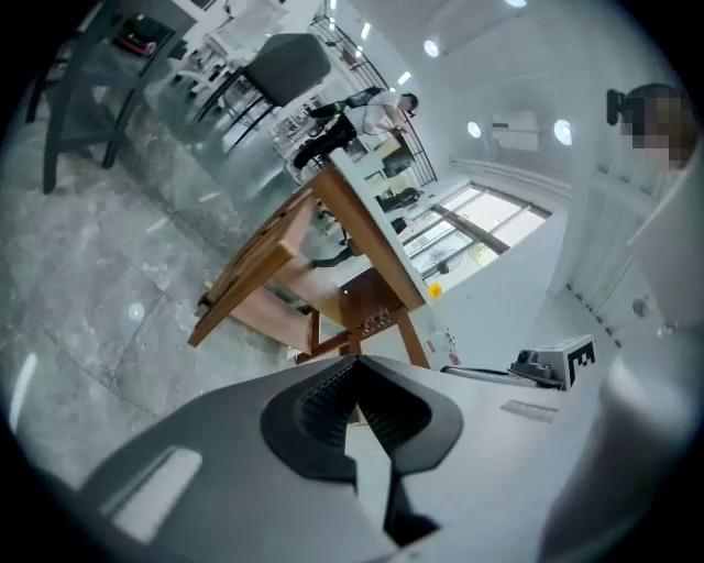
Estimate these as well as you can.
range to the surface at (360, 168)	54 centimetres
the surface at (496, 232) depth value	321 centimetres
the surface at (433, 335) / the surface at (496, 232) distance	330 centimetres
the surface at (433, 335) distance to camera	196 centimetres
